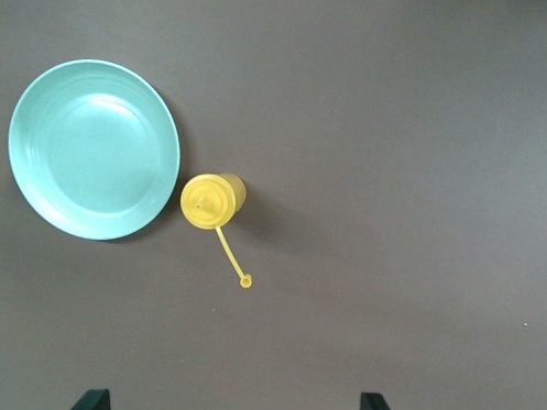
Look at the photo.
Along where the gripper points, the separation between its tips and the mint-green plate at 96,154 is 0.354m.
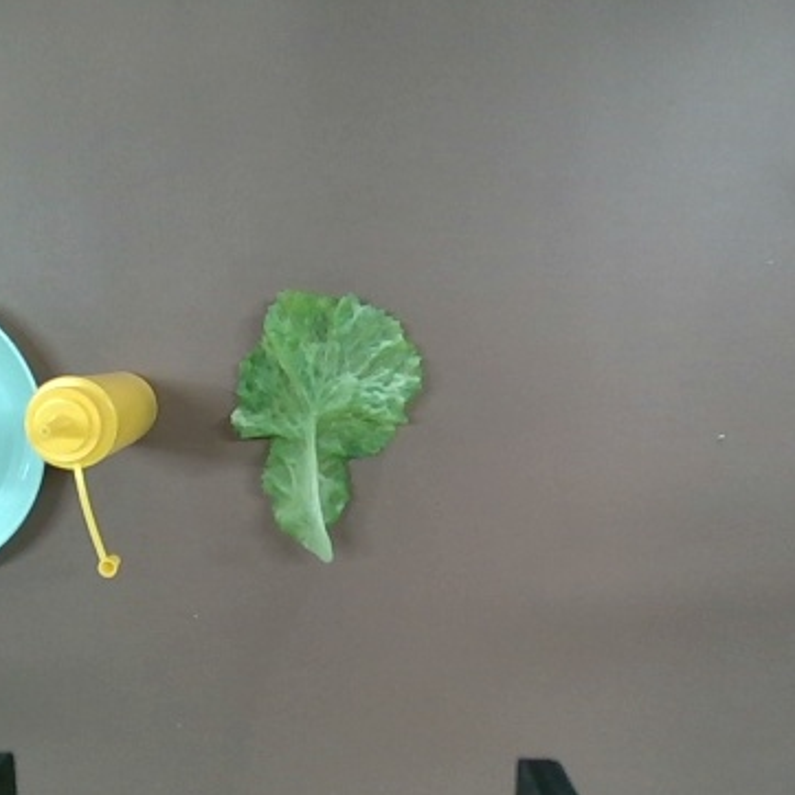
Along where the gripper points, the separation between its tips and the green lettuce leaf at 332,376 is 0.399m.
